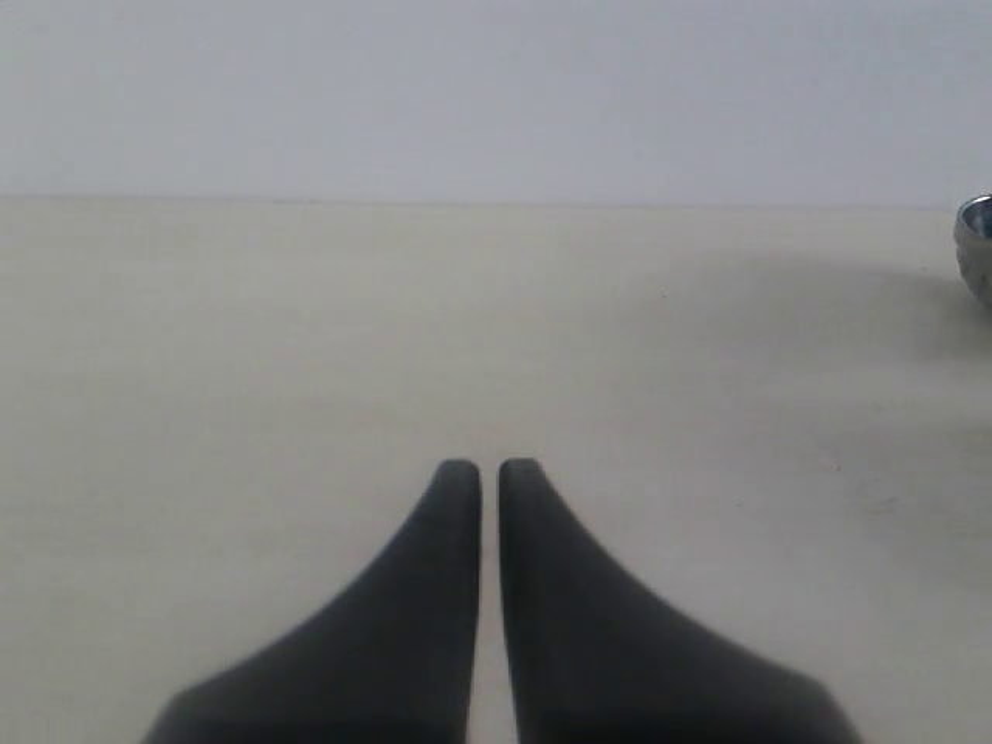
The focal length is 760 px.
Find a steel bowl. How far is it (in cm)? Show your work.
Position in the image: (977, 250)
Edges: (972, 199), (972, 293)
Size in the image = 293 - 199 = 94 px
Real size ~ 6.5 cm
Depth = focal length * real size / size in the image = 760 * 6.5 / 94 = 52.6 cm
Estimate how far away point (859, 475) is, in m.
0.390
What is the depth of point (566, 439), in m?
0.411
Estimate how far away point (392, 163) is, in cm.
66.3
